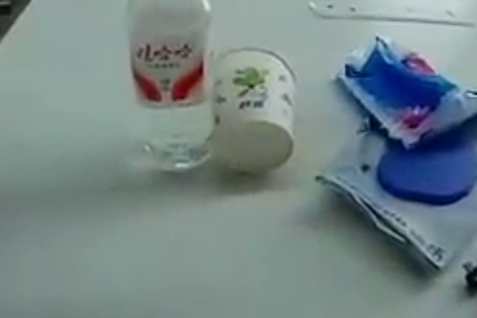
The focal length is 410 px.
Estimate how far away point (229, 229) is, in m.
0.260
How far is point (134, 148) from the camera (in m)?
0.307
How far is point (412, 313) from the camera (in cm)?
22.7
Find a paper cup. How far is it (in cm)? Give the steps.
Position in the image: (254, 82)
Endpoints: (214, 110), (293, 110)
Apparent size = 293 − 214 = 79 px
Actual size ≈ 5.6 cm
Distance from the camera = focal length × actual size ÷ apparent size = 410 × 5.6 ÷ 79 = 29.1 cm
